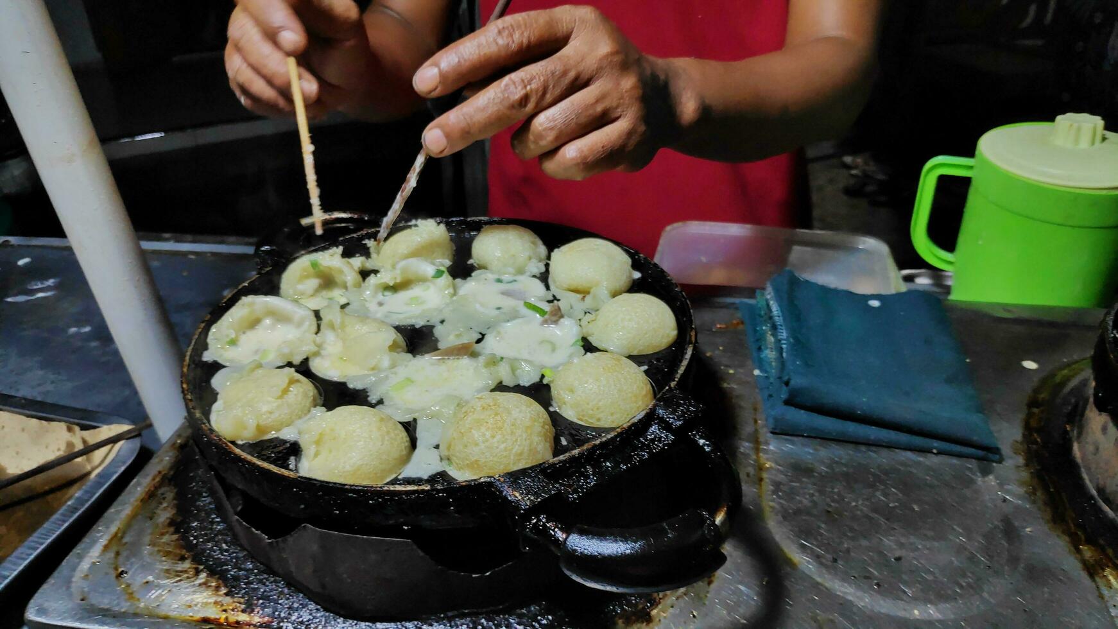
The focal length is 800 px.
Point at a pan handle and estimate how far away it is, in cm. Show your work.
Position in the image: (651, 542)
Endpoints: (563, 571), (740, 502)
Span in the image = sqrt((740 - 563)^2 + (571 - 502)^2) = 190 px
Physical span: about 7.9 cm
Distance = focal length * physical span / span in the image = 800 * 7.9 / 190 = 33.3 cm
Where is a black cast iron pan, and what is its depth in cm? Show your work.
Position in the image: (495, 493)
Endpoints: (182, 386), (737, 497)
Span in the image = sqrt((737 - 182)^2 + (497 - 386)^2) = 566 px
Physical span: about 25.3 cm
Distance = focal length * physical span / span in the image = 800 * 25.3 / 566 = 35.8 cm
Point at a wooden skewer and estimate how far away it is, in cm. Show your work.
Position in the image: (305, 144)
Endpoints: (290, 57), (321, 233)
Span in the image = sqrt((321 - 290)^2 + (233 - 57)^2) = 179 px
Physical span: about 10.6 cm
Distance = focal length * physical span / span in the image = 800 * 10.6 / 179 = 47.4 cm
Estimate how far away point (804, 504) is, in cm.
44.9
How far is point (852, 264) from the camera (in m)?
0.66
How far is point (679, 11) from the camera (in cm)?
66.6
